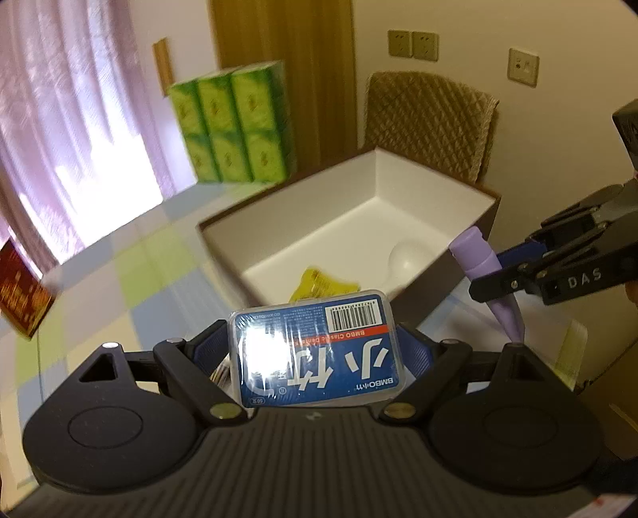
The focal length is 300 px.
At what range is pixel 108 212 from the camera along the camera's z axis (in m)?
1.22

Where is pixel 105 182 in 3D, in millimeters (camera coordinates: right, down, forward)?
(-1001, -343, 1144)

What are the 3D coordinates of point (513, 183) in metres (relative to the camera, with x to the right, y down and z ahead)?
(0.575, -0.205, 0.702)

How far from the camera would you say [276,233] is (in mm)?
448

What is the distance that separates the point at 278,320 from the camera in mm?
137

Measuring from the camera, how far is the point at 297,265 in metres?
0.45

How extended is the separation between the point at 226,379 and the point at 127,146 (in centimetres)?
131.7

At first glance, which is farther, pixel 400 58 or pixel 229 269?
pixel 400 58

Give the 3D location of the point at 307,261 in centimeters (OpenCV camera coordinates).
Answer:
(-1.1, 1.1, 45.4)

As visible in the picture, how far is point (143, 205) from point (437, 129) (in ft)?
4.52

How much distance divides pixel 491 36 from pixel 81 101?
1.52m

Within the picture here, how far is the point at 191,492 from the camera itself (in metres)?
0.03

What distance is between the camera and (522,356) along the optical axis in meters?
0.07

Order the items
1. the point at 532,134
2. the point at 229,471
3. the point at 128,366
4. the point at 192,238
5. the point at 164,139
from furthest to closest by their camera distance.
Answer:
the point at 164,139 → the point at 532,134 → the point at 192,238 → the point at 128,366 → the point at 229,471

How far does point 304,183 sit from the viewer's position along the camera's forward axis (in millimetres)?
436

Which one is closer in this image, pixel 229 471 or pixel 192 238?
pixel 229 471

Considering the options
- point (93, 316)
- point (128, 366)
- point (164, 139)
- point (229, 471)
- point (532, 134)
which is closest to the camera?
point (229, 471)

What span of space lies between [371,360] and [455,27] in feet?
2.83

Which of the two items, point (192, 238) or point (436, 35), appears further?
point (436, 35)

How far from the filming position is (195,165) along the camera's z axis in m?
0.65

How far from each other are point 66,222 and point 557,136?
6.322ft

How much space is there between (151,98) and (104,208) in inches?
22.95

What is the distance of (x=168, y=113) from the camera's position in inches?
44.40
